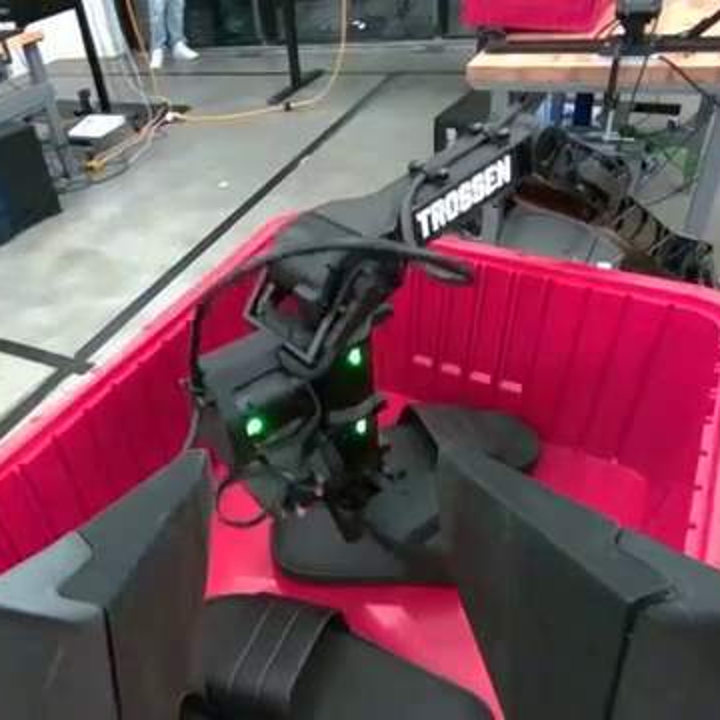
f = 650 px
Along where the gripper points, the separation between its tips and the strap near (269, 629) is 0.292 m.
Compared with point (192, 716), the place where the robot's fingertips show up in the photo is higher.
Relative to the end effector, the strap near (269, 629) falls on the left.
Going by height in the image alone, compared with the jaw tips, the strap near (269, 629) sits lower.
